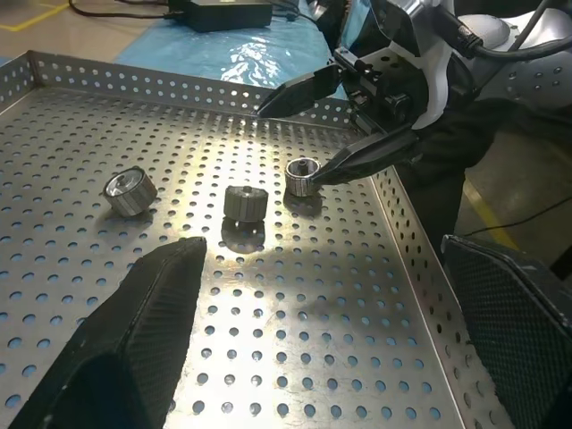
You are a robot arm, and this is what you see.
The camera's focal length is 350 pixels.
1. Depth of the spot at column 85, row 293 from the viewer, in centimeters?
Roughly 22.1 centimeters.
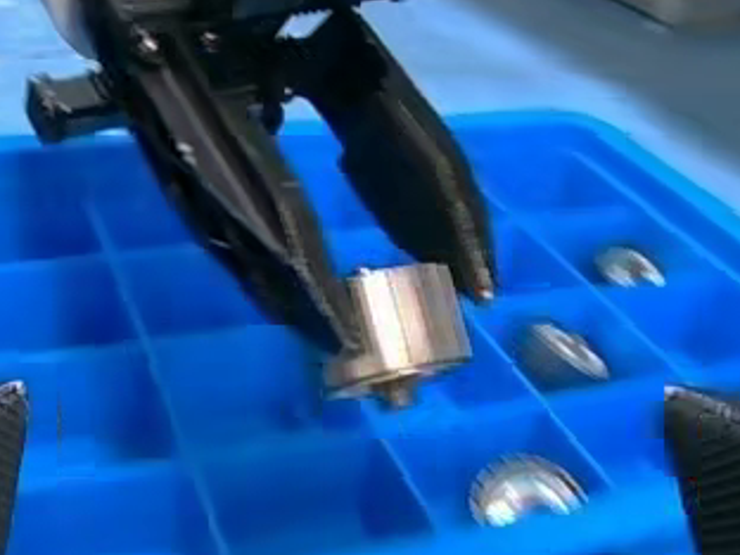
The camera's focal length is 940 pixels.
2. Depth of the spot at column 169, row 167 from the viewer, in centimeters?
Roughly 18.2 centimeters.
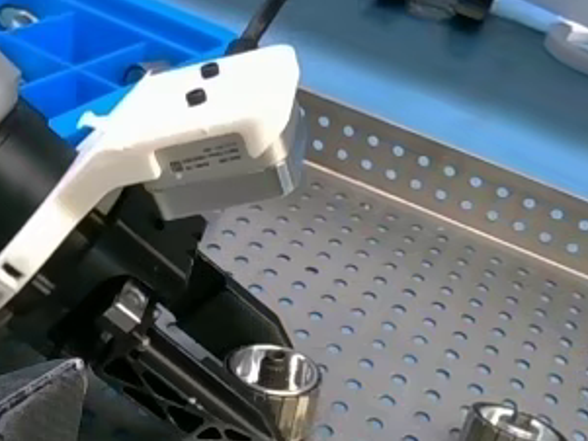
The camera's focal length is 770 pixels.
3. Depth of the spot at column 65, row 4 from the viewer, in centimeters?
Roughly 46.2 centimeters.
